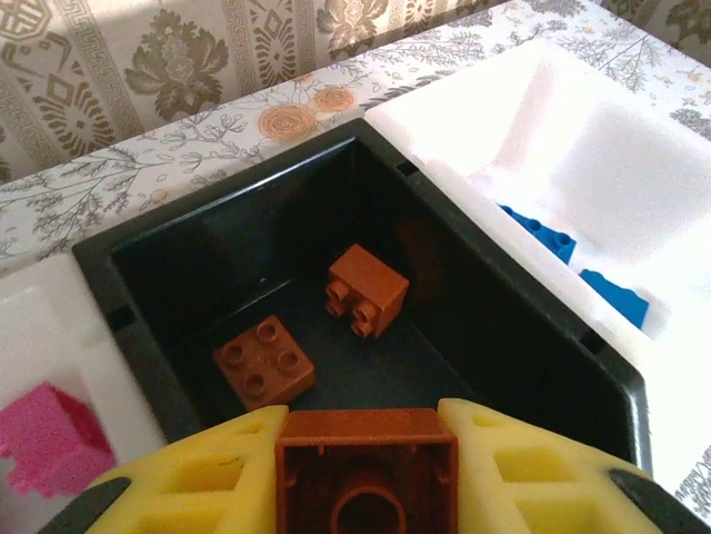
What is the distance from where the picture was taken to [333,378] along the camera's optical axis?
0.647ft

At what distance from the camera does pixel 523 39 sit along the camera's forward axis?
372 millimetres

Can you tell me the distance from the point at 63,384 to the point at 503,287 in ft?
0.544

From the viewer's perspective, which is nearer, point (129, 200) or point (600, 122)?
point (600, 122)

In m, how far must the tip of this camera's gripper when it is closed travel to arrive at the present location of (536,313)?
0.075

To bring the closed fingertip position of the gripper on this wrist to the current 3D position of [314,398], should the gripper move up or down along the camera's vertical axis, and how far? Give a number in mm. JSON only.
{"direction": "down", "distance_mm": 24}

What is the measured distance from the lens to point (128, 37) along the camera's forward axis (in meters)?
0.251

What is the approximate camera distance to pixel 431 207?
160mm

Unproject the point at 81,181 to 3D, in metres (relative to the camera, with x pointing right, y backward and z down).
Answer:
(-0.165, -0.255, -0.051)

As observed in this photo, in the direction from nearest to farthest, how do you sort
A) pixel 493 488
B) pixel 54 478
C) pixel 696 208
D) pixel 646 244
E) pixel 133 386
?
pixel 493 488
pixel 133 386
pixel 54 478
pixel 696 208
pixel 646 244

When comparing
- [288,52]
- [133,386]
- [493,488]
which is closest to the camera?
[493,488]

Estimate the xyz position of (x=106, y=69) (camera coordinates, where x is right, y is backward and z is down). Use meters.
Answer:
(-0.151, -0.256, -0.118)

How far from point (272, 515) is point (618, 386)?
0.348ft

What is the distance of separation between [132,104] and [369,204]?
19.3cm

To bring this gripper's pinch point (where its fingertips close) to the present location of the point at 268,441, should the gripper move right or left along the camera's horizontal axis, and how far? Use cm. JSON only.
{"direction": "left", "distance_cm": 1.8}

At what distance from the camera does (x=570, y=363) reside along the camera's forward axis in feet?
0.451

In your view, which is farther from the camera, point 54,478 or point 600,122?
point 600,122

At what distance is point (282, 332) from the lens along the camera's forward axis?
7.36 inches

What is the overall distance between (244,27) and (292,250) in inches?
7.15

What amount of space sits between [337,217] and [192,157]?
0.410ft

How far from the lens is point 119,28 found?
245 millimetres

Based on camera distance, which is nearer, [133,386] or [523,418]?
[133,386]

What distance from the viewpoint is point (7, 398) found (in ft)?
0.506

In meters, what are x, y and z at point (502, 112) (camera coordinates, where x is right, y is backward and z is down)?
(0.079, -0.237, -0.085)

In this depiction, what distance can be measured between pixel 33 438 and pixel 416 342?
15.5 cm

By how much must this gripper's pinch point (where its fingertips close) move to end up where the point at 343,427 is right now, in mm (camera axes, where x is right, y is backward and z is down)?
(-5, 15, -5)

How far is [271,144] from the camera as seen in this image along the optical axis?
11.12 inches
